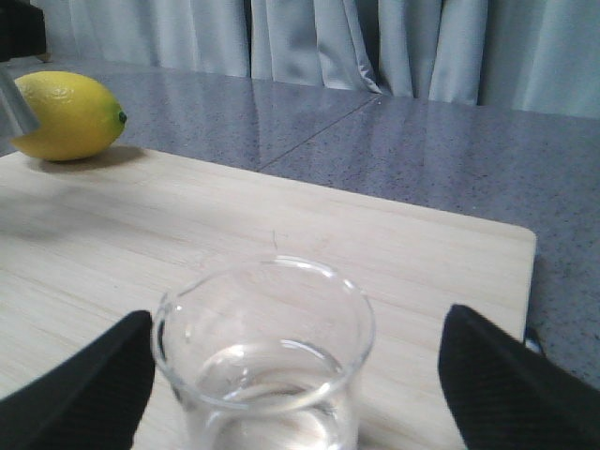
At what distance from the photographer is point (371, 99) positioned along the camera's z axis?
57.2 cm

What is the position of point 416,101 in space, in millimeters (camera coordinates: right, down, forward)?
(138, -138, 562)

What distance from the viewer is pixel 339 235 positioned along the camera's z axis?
0.818 ft

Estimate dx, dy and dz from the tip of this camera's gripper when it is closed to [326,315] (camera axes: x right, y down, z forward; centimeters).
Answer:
(0.6, -0.1, 2.2)

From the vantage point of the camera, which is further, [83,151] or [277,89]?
[277,89]

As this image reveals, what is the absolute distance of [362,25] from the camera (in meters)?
0.568

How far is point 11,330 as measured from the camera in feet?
0.608

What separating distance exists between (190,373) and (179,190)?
0.196 m

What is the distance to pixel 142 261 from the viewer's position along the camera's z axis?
229 mm

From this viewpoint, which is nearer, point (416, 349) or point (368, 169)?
point (416, 349)

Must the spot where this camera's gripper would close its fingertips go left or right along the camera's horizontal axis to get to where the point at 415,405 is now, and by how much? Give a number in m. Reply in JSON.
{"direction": "right", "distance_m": 0.036}

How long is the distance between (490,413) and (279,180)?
0.771 feet

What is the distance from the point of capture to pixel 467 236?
247 mm

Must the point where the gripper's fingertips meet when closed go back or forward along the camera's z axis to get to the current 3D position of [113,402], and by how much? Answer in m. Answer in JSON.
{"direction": "back", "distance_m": 0.023}

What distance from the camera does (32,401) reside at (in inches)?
2.92

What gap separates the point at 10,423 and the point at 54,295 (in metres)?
0.153

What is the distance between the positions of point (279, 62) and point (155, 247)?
0.473 metres

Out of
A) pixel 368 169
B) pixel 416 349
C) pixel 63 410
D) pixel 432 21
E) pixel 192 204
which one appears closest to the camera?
pixel 63 410

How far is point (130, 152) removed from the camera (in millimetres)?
360

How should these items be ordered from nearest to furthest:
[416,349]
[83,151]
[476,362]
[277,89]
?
1. [476,362]
2. [416,349]
3. [83,151]
4. [277,89]

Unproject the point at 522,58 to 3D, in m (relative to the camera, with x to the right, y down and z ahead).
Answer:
(0.247, -0.176, 0.522)

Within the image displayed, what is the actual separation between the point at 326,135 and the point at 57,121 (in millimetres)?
237

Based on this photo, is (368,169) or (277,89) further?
(277,89)

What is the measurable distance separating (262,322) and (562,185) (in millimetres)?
300

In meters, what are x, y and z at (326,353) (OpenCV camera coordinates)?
(0.008, 0.045, 0.149)

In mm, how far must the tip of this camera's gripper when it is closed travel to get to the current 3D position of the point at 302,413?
17

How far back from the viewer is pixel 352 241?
0.244 metres
